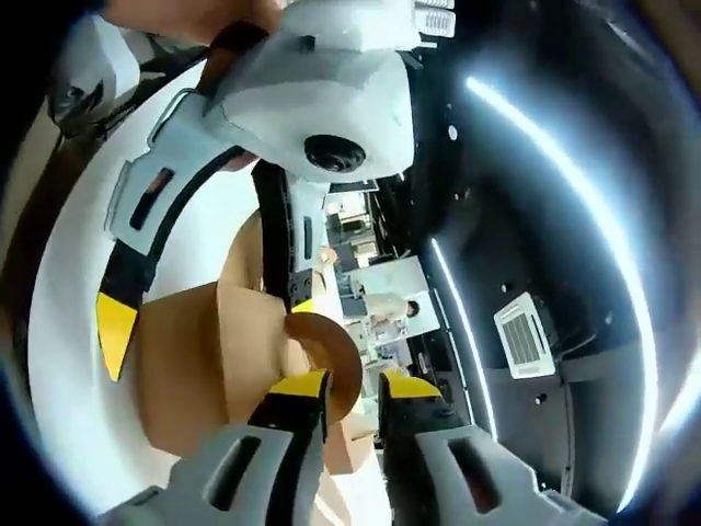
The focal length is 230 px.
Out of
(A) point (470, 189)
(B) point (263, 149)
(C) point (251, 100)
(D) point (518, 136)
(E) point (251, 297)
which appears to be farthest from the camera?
(A) point (470, 189)

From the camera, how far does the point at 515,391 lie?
2293 millimetres

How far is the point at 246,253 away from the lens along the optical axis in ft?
0.430

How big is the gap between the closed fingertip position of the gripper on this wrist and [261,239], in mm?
101

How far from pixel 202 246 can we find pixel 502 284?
3.096m

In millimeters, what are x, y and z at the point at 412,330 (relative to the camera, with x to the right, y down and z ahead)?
(1046, 1218, 3983)

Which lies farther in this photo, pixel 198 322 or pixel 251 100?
pixel 198 322

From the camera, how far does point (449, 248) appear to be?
12.560 feet

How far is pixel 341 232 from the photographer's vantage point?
5.338m

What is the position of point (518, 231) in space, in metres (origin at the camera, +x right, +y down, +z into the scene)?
(1.782, -0.349, 2.025)

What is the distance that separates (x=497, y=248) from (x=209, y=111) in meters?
3.049

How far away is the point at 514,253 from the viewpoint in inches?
85.41

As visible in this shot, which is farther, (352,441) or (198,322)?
(352,441)

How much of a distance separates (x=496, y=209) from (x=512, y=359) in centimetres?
184.8

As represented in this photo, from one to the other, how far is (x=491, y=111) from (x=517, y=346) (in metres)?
2.670

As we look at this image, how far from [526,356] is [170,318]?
9.333 ft

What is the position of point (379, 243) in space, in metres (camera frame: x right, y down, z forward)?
(0.570, -0.464, 5.320)

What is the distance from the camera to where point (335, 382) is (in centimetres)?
11.2

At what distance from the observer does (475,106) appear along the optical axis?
196.3cm

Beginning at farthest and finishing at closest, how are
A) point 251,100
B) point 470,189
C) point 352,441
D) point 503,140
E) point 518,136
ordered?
point 470,189, point 503,140, point 518,136, point 352,441, point 251,100

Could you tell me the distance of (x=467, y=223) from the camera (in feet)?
10.079

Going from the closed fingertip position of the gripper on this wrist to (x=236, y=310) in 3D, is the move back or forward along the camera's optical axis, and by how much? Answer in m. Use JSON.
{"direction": "back", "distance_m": 0.024}

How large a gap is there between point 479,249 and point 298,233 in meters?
3.318

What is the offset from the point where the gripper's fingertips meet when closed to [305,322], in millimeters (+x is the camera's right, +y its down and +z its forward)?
(-41, -20, 3)

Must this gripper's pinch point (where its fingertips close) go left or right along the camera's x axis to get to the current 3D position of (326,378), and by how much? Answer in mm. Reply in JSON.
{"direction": "left", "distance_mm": 25}

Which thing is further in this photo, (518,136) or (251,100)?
(518,136)

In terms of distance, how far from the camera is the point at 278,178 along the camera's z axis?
11.5 centimetres
